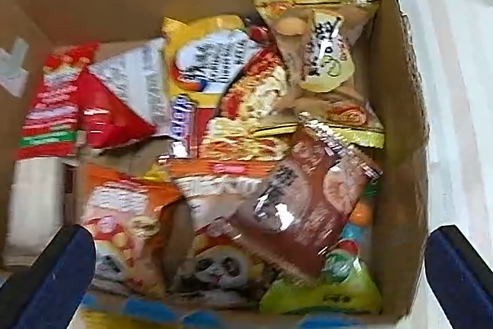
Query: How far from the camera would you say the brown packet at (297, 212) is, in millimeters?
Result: 251 millimeters
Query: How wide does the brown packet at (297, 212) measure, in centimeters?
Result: 5.6 centimeters
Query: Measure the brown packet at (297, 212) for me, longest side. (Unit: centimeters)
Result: 8.9 centimeters
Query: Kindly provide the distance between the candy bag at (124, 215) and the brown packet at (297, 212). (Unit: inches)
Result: 4.9 inches
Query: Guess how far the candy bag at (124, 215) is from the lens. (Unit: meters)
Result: 0.286 meters
